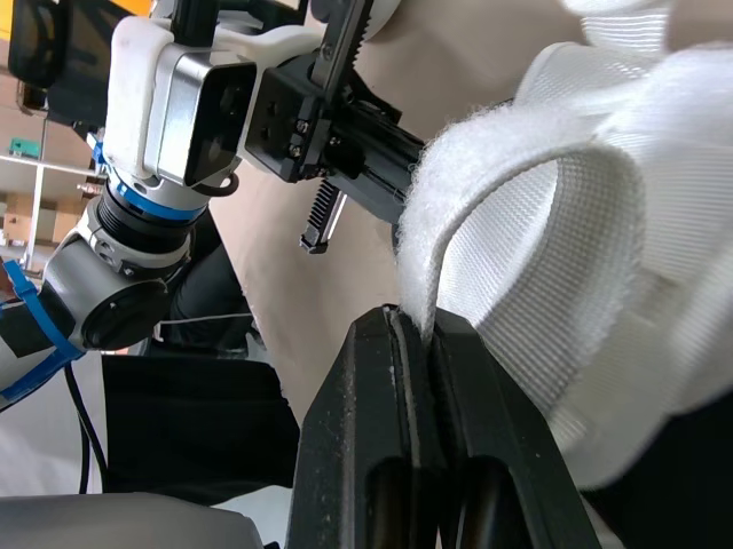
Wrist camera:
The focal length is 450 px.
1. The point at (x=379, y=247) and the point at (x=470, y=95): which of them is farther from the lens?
the point at (x=379, y=247)
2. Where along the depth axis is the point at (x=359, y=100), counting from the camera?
0.190 m
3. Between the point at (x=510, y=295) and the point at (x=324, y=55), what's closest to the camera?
the point at (x=510, y=295)
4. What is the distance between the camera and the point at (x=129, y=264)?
0.275 m
